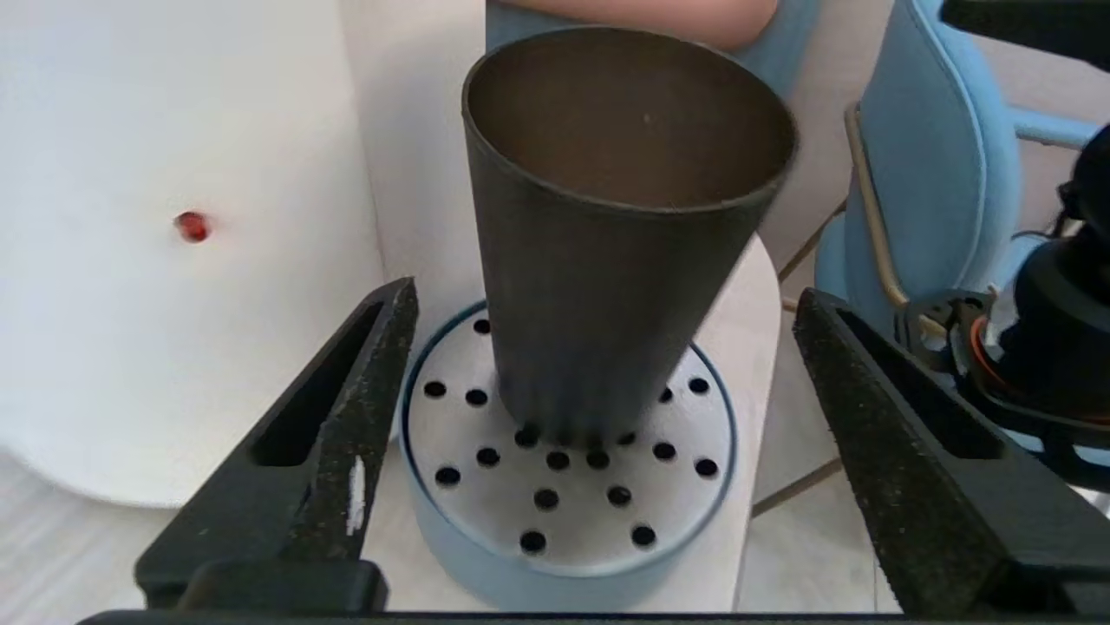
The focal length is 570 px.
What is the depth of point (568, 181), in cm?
17.0
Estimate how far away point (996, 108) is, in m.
0.519
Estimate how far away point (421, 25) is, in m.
0.156
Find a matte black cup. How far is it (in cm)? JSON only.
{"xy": [634, 135], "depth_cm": 16.5}
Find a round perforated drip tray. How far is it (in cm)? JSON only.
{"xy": [572, 510], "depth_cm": 18.3}
